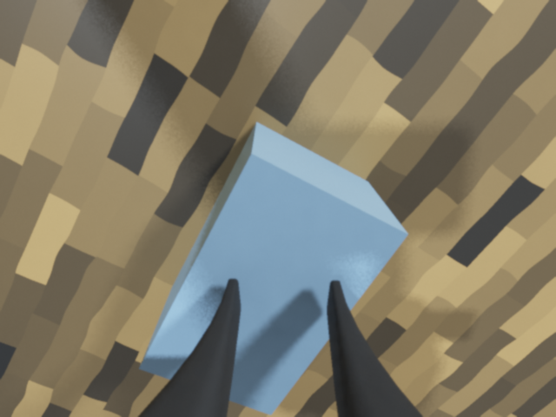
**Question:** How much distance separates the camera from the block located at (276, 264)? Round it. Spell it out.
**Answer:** eleven centimetres

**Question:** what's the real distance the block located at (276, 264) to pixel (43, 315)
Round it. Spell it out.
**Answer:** thirteen centimetres

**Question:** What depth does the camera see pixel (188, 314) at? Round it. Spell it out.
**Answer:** twelve centimetres

